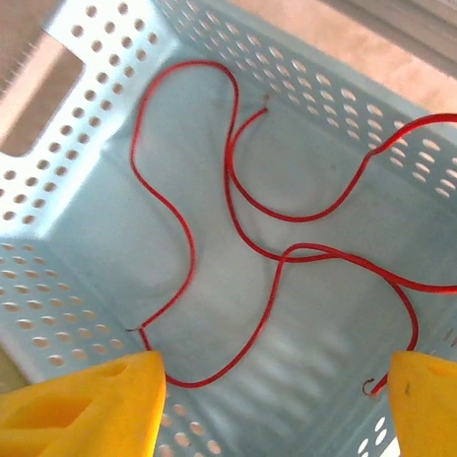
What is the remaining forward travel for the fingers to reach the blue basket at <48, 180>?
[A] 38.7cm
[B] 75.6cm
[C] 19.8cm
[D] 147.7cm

C

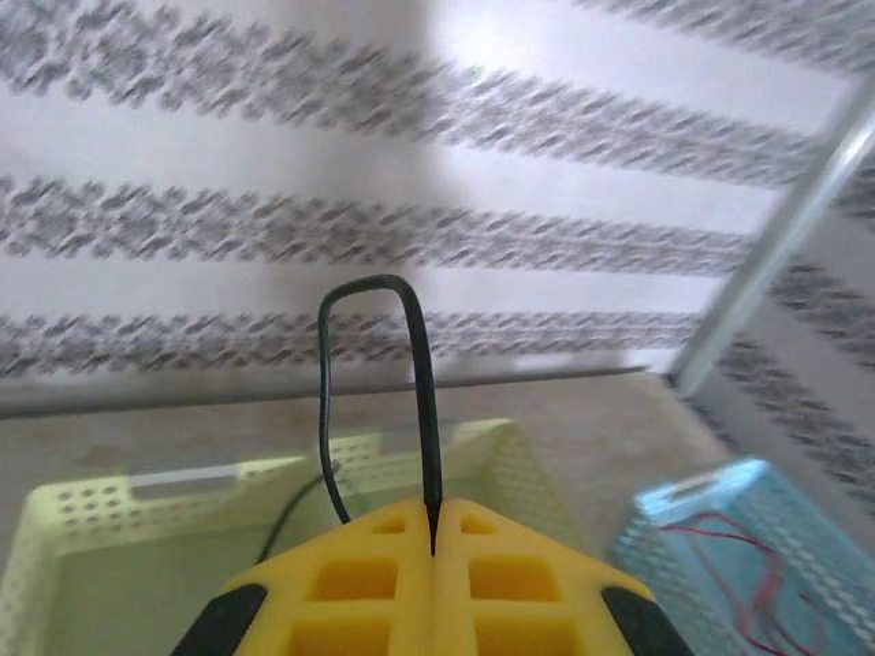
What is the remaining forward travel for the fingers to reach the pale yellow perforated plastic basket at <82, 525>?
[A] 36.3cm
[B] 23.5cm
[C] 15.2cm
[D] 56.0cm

B

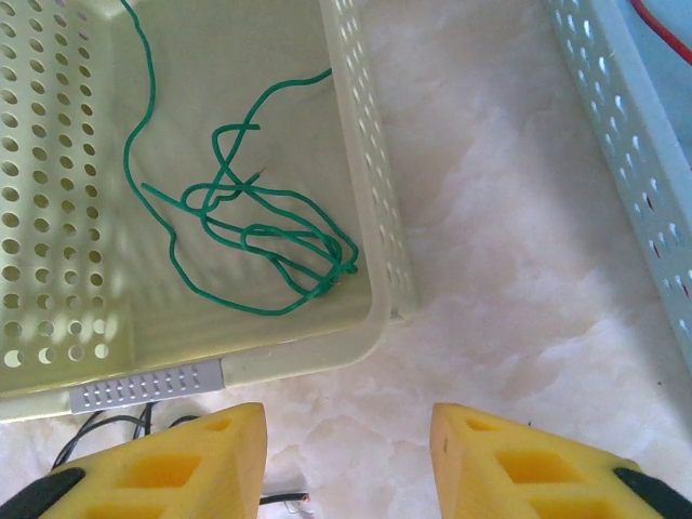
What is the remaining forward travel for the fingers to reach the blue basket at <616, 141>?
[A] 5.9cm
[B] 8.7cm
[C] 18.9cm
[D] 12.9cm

B

